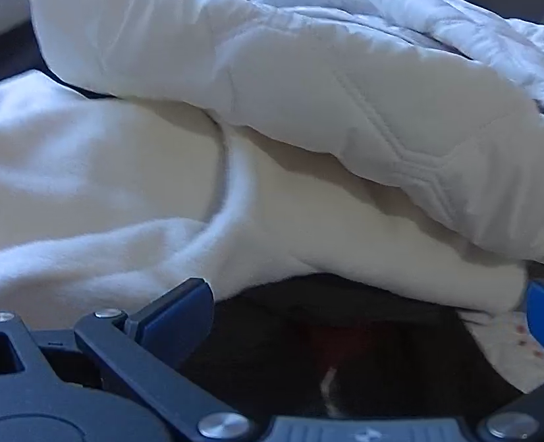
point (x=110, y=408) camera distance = 6.9 centimetres.
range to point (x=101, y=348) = 8.8 centimetres.
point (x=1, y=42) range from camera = 62.9 centimetres.
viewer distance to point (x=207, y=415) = 7.0 centimetres.
